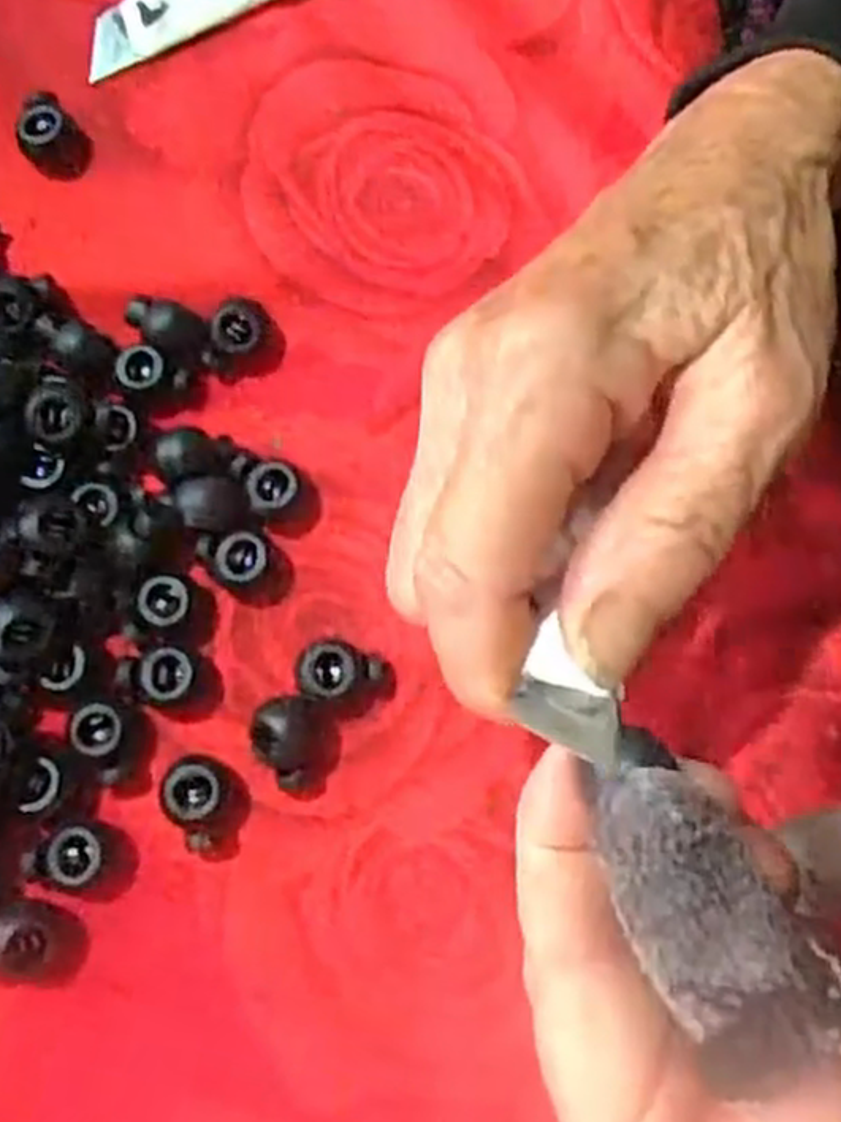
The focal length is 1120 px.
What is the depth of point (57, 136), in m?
0.284
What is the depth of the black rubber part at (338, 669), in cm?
25.4
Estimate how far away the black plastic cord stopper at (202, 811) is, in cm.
24.5
